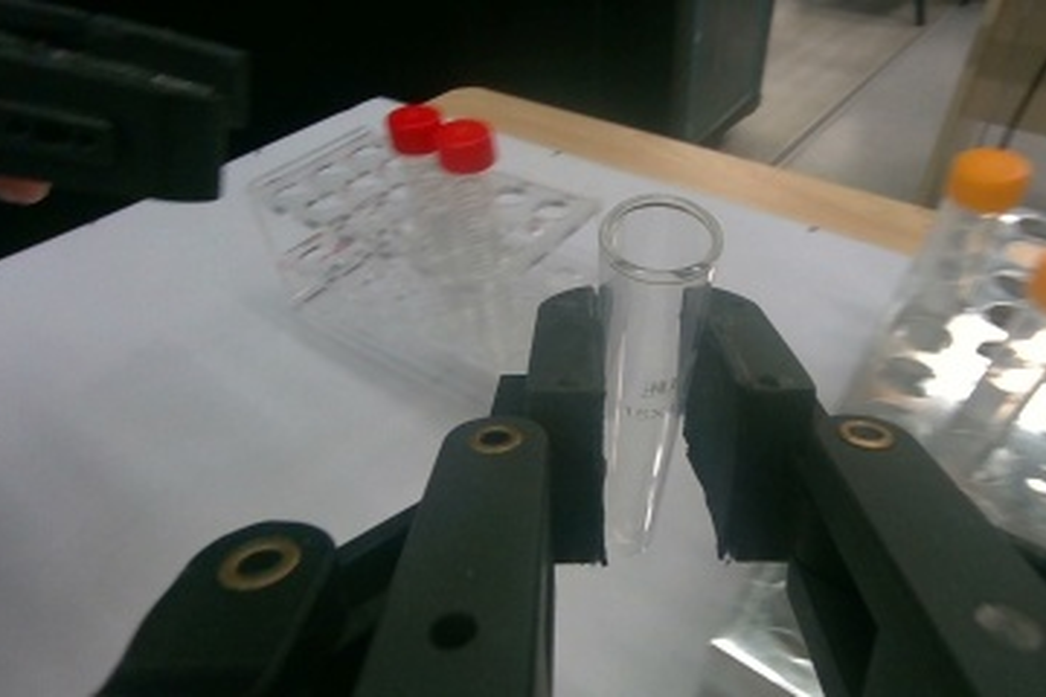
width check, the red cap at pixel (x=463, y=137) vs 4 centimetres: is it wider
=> No.
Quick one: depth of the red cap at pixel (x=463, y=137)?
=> Roughly 0.213 metres.
